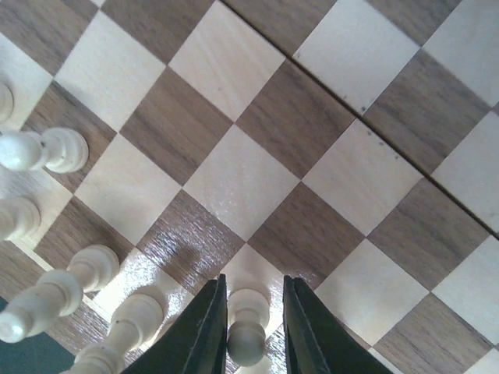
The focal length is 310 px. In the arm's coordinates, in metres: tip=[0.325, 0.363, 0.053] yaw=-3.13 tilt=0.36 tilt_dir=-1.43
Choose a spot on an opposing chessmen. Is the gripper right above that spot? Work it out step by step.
Opposing chessmen: pixel (56, 295)
Spot straight below the gripper: (257, 273)
Error right in the picture ≈ -0.057 m
Error up in the picture ≈ 0.005 m (measured in the arm's xy plane; from this camera angle, the point appears below the landing spot)
Picture right, in the arm's axes = (cos(yaw), sin(yaw)) = (cos(-3.13), sin(-3.13)) = (-1.000, -0.012)
Picture up, in the arm's axes = (-sin(yaw), cos(yaw)) = (0.012, -1.000)
Move = error right · picture right + error up · picture up = -0.057 · (-1.000, -0.012) + 0.005 · (0.012, -1.000) = (0.057, -0.004) m
Goal = tip + move = (0.325, 0.363) + (0.057, -0.004) = (0.382, 0.359) m
Distance to move = √(0.057² + (-0.004)²) = 0.057 m
Lined up (within 0.02 m)? 0.057 ≥ 0.02, so no
